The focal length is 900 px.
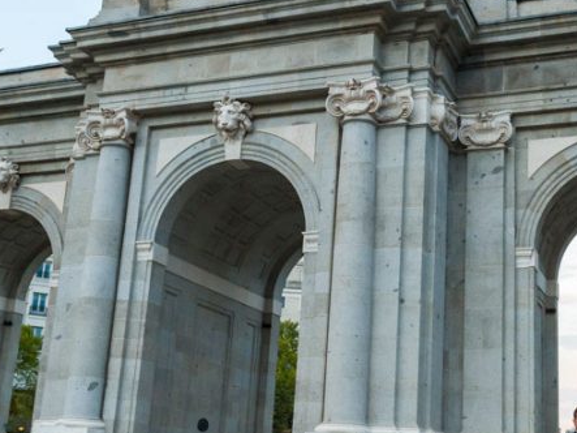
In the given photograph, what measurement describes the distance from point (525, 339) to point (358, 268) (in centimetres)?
411

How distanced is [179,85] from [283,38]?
113 inches

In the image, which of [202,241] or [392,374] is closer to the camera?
[392,374]

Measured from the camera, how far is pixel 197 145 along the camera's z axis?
21408 millimetres

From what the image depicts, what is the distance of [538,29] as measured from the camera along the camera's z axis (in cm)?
2011

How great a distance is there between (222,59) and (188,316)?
6.49 m

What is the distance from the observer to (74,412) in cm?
1978

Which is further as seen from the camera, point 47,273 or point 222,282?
point 47,273

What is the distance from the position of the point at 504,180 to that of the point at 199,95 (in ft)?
24.0

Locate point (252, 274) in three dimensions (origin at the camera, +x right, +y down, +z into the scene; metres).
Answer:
(-1.02, 1.67, 26.07)

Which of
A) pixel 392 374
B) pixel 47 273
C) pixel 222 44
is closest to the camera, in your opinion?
pixel 392 374

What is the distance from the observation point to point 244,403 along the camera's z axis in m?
25.5

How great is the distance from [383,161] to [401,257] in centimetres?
218

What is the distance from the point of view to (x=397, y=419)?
57.5ft

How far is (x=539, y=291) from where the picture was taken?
20.4 m

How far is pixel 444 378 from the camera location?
19148 mm

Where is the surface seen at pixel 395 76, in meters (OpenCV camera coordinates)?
(2.34, -3.04, 19.62)

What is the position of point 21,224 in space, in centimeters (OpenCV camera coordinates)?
(-779, 27, 2742)

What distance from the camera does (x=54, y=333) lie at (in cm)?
2173

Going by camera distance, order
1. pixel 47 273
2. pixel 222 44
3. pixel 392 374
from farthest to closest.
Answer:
pixel 47 273, pixel 222 44, pixel 392 374

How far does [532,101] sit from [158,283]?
9.58 meters

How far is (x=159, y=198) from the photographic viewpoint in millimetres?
21511

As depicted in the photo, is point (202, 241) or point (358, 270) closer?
point (358, 270)
